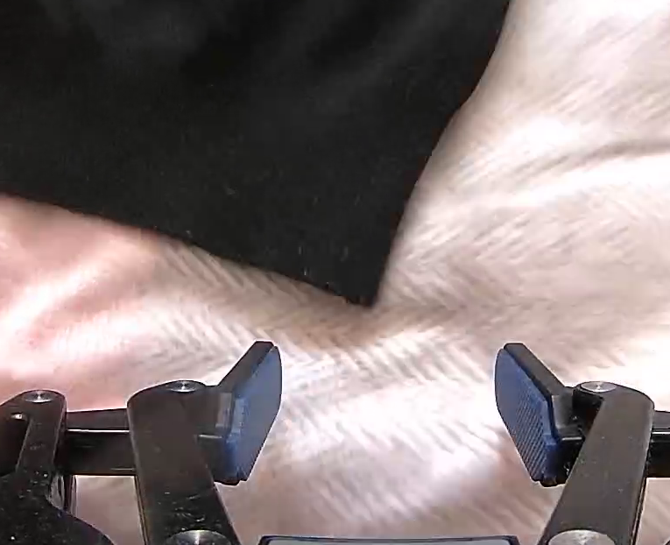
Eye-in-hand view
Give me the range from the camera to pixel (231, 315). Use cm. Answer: Approx. 17.6 centimetres
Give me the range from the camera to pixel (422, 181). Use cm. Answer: Approx. 17.2 centimetres
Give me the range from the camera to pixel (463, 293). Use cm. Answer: Approx. 16.6 centimetres
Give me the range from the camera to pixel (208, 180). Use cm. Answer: Approx. 17.9 centimetres
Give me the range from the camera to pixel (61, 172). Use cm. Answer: Approx. 18.8 centimetres
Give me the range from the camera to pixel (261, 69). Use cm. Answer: Approx. 18.0 centimetres
